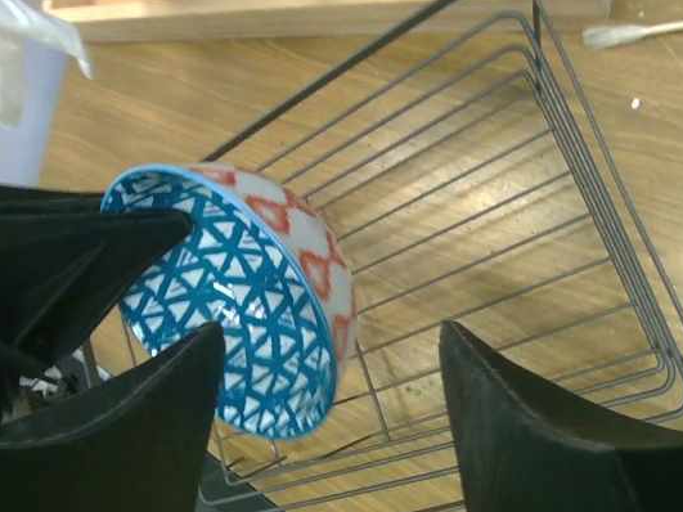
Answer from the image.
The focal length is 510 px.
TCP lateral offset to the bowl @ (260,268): 3.4 cm left
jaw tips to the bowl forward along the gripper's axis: 6.5 cm
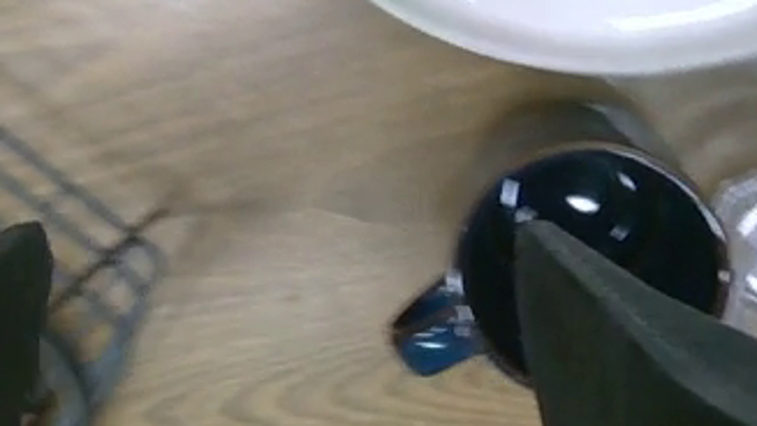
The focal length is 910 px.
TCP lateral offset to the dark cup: 6.7 cm right
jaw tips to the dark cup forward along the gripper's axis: 4.9 cm
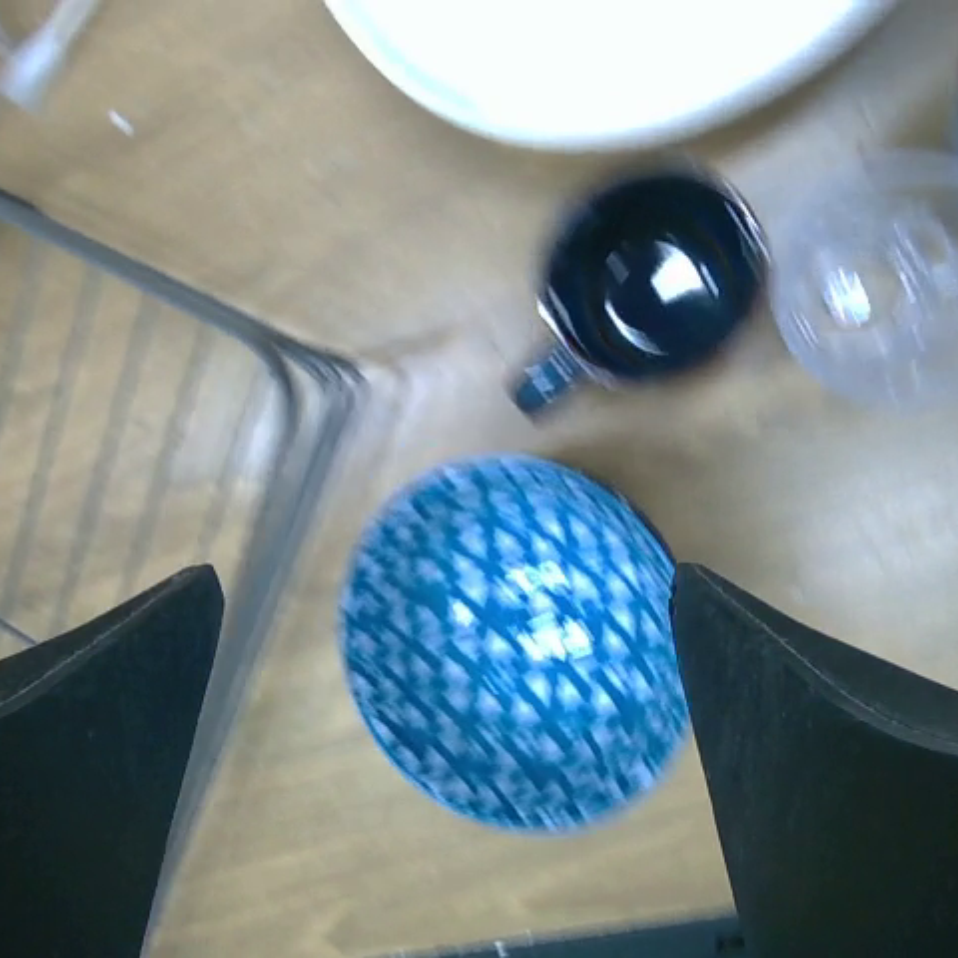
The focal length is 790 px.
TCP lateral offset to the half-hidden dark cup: 6.2 cm right
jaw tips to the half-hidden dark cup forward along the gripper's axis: 11.8 cm
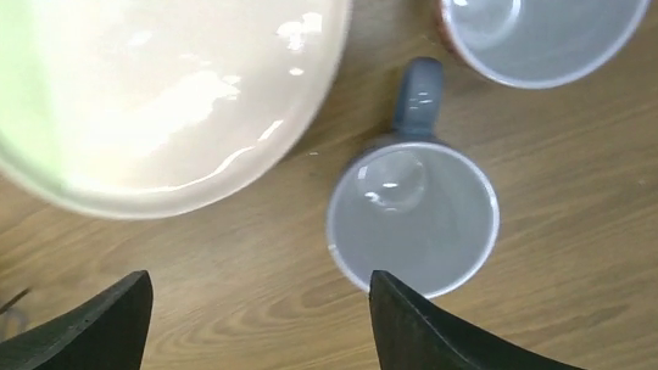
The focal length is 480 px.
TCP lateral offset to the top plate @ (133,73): 6.1 cm left
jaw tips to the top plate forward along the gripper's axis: 11.5 cm
